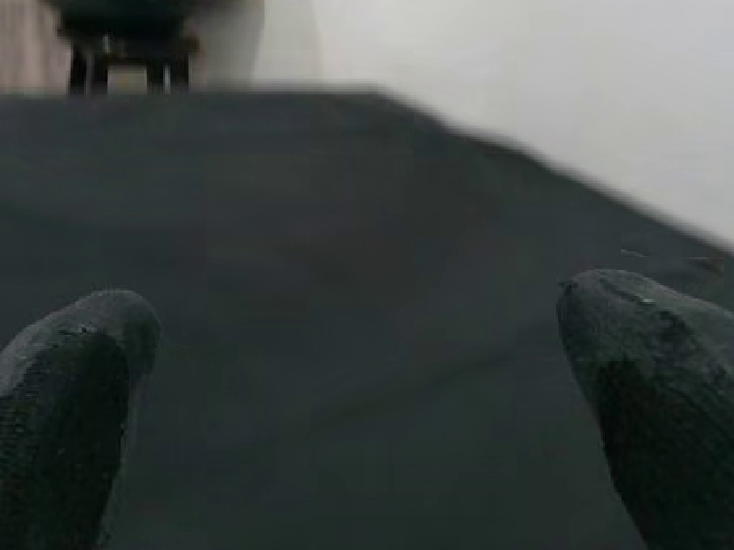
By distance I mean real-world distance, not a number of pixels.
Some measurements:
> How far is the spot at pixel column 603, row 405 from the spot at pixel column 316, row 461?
23.1 cm
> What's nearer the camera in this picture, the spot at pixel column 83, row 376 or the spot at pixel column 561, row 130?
The spot at pixel column 83, row 376
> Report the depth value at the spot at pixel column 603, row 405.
8.8 cm
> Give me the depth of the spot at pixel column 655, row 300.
8.4 cm
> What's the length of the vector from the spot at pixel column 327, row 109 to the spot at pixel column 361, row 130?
6.7 cm
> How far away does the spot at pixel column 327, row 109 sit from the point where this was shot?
86.2 cm
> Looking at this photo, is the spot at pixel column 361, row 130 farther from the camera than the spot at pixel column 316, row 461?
Yes
